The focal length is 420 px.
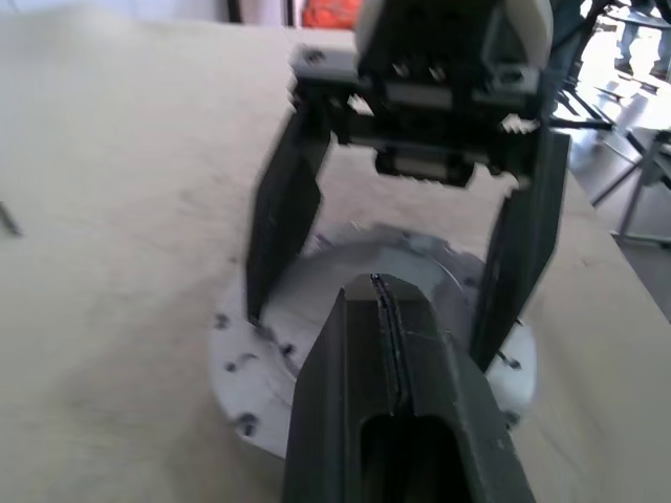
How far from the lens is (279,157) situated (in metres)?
0.14

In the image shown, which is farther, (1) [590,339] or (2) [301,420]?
(1) [590,339]

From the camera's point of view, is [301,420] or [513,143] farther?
[513,143]

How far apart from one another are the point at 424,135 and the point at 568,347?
10.2cm

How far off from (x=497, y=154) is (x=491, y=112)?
0.043 ft

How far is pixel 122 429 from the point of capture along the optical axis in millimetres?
130

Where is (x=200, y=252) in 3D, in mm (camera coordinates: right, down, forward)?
(-63, -1, 195)

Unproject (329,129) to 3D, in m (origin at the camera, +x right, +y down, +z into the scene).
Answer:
(-0.001, -0.045, 0.149)

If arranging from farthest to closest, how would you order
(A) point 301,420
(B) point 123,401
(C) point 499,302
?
(B) point 123,401, (C) point 499,302, (A) point 301,420

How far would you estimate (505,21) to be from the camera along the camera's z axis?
0.11 meters

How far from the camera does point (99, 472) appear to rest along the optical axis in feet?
0.40

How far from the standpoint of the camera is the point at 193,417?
0.436ft

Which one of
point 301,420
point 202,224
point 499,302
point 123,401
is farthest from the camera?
point 202,224

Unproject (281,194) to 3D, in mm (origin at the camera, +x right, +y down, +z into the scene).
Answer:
(-16, -19, 131)

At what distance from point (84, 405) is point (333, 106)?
130 mm

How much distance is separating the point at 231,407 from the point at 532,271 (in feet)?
0.28

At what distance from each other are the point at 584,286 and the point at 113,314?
205mm

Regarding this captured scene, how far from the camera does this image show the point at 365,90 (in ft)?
0.42

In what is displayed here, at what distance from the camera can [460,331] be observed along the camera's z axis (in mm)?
118

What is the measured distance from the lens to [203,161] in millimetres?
260

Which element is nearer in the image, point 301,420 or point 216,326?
point 301,420

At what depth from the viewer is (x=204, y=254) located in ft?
0.64

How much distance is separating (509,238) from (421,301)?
43 mm
